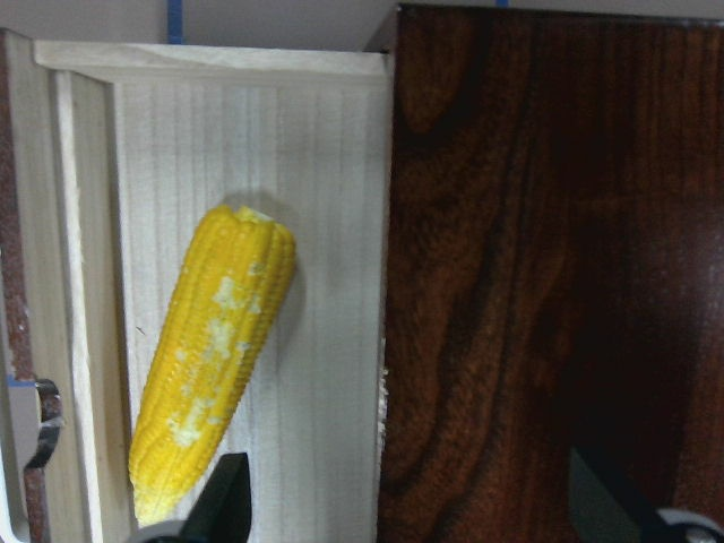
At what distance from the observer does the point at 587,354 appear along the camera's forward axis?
0.760 ft

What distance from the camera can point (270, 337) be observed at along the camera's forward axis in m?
0.299

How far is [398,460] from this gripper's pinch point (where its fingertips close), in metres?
0.072

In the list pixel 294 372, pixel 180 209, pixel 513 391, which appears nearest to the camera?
pixel 513 391

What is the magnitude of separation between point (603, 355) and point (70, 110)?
259 mm

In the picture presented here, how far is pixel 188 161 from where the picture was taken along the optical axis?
275 mm

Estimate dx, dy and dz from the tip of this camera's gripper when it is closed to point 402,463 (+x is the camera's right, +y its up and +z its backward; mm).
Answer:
(4, -25, -68)

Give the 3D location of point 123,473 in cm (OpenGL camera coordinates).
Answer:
(-13.7, -11.4, -29.9)

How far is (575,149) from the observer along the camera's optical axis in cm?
21.2

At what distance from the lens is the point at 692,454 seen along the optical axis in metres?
0.251

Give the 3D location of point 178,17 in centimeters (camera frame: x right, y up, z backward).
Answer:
(-13.2, 18.1, -37.1)

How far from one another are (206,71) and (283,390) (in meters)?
0.176

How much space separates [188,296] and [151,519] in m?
0.133

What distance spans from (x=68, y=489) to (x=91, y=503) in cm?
2.6

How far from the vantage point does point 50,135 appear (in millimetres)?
228

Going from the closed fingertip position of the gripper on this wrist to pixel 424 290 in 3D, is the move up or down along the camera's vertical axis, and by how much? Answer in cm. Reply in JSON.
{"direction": "up", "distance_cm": 5.1}

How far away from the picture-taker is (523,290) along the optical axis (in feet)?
0.725

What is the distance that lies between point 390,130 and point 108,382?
0.653 feet

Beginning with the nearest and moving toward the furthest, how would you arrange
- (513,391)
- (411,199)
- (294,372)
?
(411,199), (513,391), (294,372)

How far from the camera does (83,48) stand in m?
0.214

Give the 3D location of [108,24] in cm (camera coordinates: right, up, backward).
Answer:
(-18.0, 17.5, -36.7)

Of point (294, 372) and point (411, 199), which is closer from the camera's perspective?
point (411, 199)

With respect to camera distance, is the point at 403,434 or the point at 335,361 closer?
the point at 403,434

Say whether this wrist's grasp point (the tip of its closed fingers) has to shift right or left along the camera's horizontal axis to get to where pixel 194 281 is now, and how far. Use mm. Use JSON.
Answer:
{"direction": "left", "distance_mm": 93}

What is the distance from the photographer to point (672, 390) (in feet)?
0.793

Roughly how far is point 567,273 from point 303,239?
0.453ft

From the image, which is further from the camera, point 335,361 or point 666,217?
point 335,361
